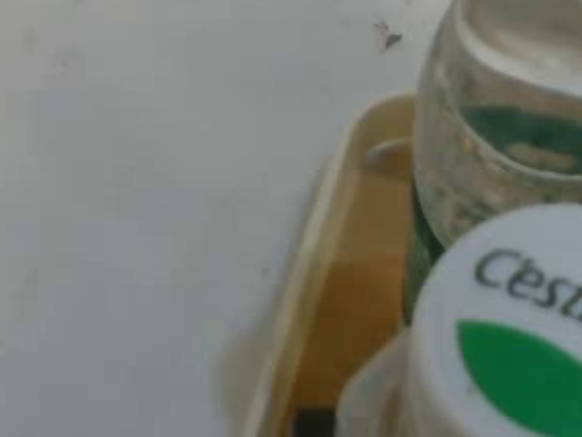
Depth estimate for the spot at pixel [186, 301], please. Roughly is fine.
343 millimetres

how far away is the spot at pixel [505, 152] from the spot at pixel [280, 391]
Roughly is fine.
143 millimetres

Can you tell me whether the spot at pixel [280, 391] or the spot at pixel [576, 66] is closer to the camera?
The spot at pixel [576, 66]

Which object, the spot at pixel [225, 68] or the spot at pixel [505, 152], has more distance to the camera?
The spot at pixel [225, 68]

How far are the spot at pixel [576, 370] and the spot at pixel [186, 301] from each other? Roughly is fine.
218 millimetres

